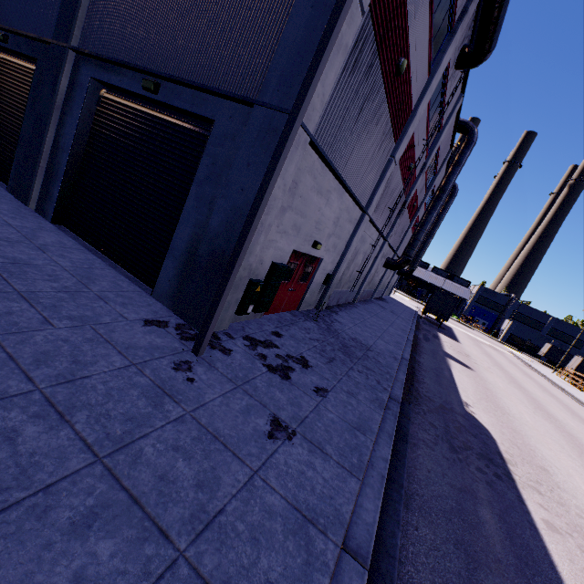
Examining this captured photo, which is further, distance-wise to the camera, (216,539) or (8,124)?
(8,124)

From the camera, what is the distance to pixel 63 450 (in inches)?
116

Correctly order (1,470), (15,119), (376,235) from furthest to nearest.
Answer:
(376,235) → (15,119) → (1,470)

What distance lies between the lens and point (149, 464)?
126 inches

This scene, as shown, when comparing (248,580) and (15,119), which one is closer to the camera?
(248,580)

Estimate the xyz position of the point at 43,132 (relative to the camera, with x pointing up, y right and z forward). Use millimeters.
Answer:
(4908, -7664, 9000)

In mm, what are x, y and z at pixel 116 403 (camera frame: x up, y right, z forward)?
(-1441, -2264, 3764)

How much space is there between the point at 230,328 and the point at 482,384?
1503cm

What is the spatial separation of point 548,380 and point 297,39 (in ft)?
139

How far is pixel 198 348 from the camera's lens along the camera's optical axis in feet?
18.4

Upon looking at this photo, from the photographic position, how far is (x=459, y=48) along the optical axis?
13594mm

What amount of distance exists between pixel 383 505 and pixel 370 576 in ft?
3.94

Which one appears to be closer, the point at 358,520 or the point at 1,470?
the point at 1,470

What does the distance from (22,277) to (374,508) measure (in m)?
7.16

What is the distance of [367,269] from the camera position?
66.8 feet

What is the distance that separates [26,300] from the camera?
4914 mm

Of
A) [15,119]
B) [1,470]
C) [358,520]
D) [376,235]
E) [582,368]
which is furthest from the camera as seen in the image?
[582,368]

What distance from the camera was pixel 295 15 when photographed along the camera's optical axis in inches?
219

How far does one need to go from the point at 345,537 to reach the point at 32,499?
3173mm

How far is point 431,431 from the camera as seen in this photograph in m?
7.70

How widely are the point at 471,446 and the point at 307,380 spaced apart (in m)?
5.11

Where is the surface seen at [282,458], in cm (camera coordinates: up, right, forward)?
(-236, -14, 414)

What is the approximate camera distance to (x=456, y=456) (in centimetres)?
701
